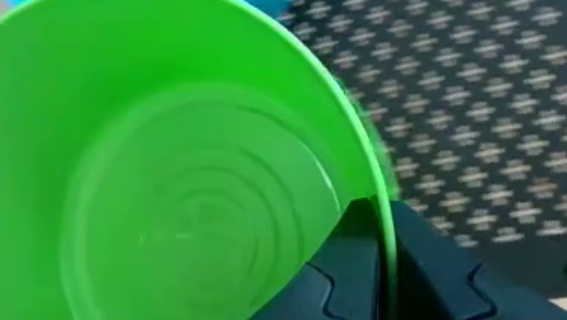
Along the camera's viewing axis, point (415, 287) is 8 centimetres out.
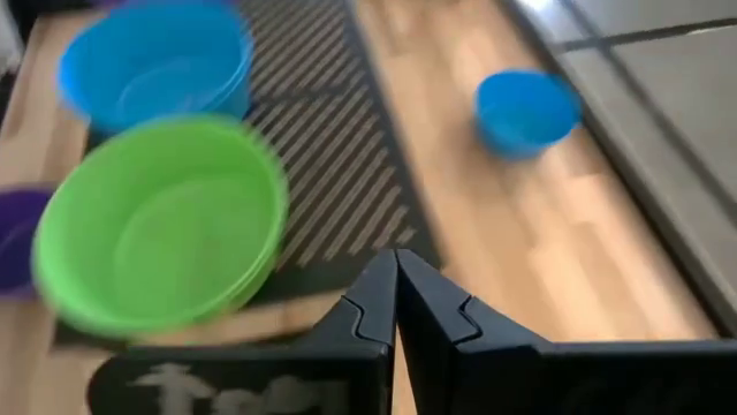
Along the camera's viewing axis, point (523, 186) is 44 centimetres out.
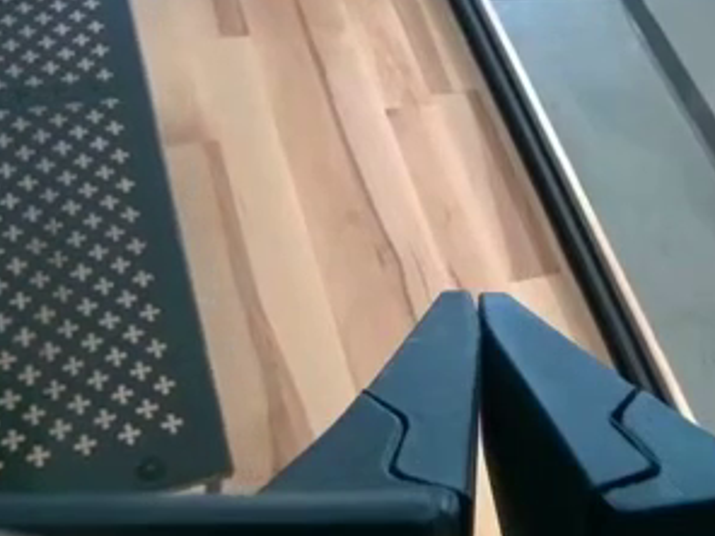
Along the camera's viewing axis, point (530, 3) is 199 centimetres out.
